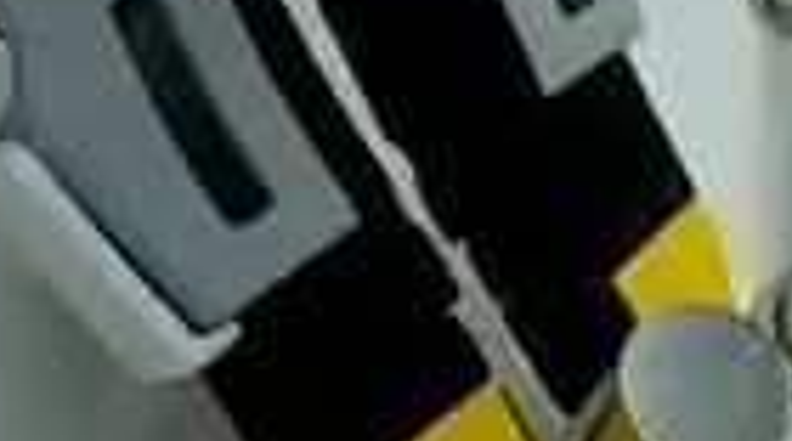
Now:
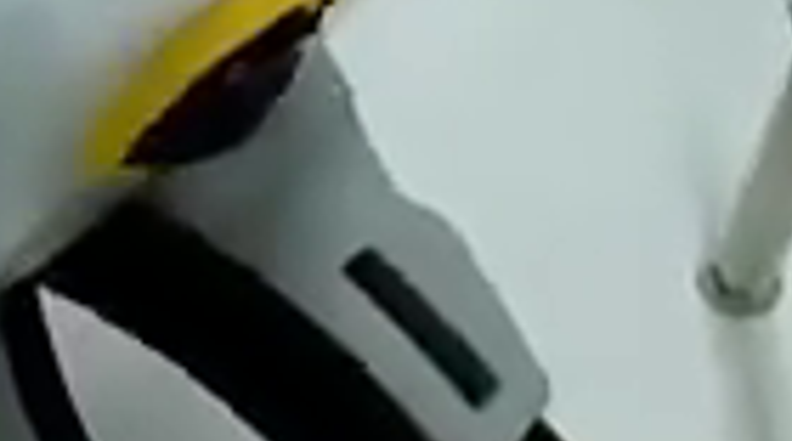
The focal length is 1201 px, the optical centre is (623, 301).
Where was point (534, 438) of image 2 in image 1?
[612, 63]
